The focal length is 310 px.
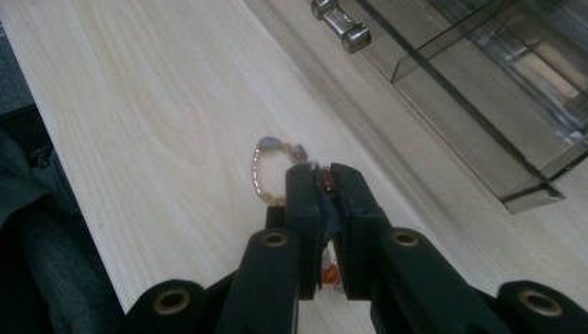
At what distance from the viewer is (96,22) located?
0.655 ft

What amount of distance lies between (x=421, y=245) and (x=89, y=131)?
17.9 centimetres

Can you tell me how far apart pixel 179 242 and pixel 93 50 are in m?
0.136

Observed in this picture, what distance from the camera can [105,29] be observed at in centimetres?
19.7

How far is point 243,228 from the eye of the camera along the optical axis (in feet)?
0.500

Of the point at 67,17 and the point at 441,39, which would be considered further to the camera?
the point at 67,17

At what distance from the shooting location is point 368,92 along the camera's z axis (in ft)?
0.599

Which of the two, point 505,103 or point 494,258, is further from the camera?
point 505,103

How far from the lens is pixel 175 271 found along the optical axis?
0.145m

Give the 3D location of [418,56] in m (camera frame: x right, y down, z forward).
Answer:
(0.049, -0.044, 0.124)

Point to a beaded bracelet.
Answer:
(265,171)

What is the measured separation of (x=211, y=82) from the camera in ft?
0.603

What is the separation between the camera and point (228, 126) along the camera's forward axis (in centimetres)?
17.3

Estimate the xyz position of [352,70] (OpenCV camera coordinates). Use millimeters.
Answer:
(35, -58, 188)

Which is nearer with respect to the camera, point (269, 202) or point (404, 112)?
point (269, 202)

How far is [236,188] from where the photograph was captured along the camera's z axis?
0.160 m

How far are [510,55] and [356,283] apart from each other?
0.634 ft

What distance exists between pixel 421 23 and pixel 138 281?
0.221 m
